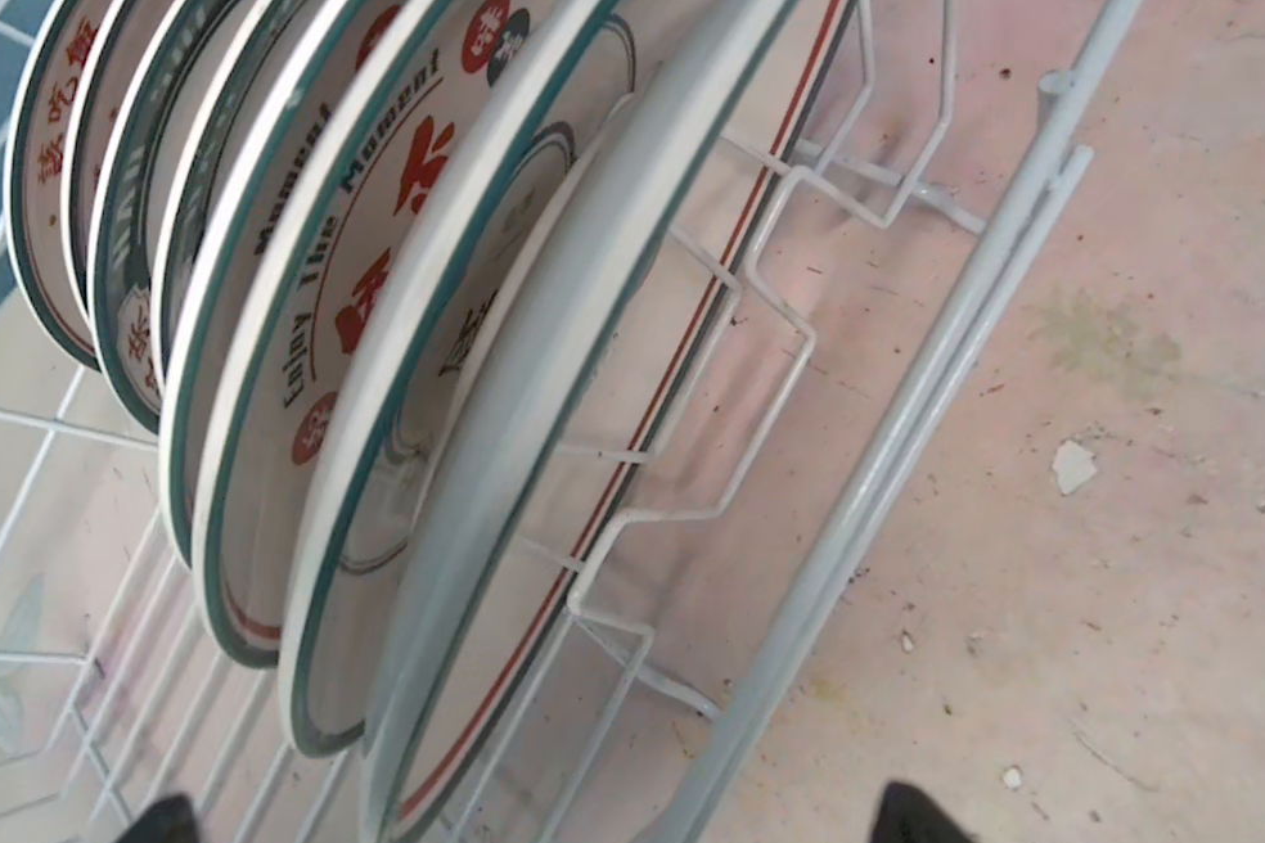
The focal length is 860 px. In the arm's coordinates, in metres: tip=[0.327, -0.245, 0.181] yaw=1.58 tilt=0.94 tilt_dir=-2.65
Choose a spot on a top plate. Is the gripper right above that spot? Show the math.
Top plate: pixel (592, 355)
Where the gripper would land: (860, 717)
Error right in the image ≈ 0.012 m (measured parallel to the ground, though from here the point appears left of the landing spot)
Error up in the image ≈ 0.047 m
Image right, in the arm's axes = (cos(yaw), sin(yaw)) = (cos(1.58), sin(1.58)) = (-0.009, 1.000)
Image up, in the arm's axes = (-sin(yaw), cos(yaw)) = (-1.000, -0.009)
Move = error right * image right + error up * image up = 0.012 * (-0.009, 1.000) + 0.047 * (-1.000, -0.009) = (-0.047, 0.012) m
Goal = tip + move = (0.327, -0.245) + (-0.047, 0.012) = (0.280, -0.233) m
Distance to move = sqrt((-0.047)^2 + 0.012^2) = 0.049 m
Lined up (within 0.02 m)? 0.049 >= 0.02, so no
